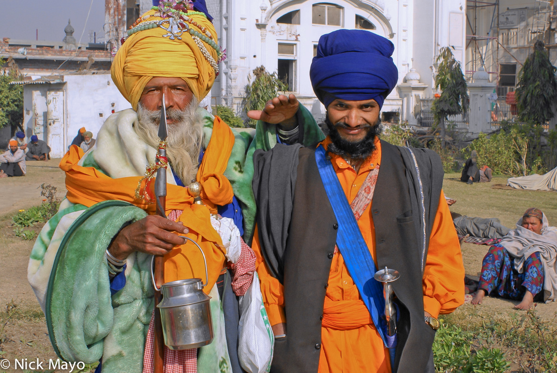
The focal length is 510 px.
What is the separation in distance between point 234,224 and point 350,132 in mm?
644

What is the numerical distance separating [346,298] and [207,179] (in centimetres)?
76

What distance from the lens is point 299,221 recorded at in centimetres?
212

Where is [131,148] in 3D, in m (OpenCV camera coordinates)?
(-0.61, -0.16, 2.10)

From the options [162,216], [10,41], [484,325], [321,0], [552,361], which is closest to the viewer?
[162,216]

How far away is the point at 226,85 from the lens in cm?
2091

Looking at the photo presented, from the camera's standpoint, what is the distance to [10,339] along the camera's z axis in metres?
4.32

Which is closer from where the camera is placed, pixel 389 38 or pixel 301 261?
pixel 301 261

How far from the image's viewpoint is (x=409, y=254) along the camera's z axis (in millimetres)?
2076

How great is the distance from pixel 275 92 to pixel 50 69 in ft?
45.9

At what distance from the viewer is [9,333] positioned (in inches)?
176

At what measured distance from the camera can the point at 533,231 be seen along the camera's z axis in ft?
19.2

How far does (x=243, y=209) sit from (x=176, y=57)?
73 centimetres

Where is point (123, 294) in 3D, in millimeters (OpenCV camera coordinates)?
(-607, 424, 1992)

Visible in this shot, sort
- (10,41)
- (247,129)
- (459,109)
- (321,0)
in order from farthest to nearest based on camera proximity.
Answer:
(10,41)
(321,0)
(459,109)
(247,129)

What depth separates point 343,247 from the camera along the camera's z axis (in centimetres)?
212

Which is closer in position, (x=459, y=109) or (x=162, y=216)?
(x=162, y=216)

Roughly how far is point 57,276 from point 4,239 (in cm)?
641

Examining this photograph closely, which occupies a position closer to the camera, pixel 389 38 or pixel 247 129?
pixel 247 129

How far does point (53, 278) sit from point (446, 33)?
22.8 m

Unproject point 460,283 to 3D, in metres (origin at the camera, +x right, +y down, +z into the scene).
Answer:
(0.78, 0.41, 2.17)

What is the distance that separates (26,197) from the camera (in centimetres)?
1091

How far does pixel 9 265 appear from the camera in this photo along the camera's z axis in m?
6.37
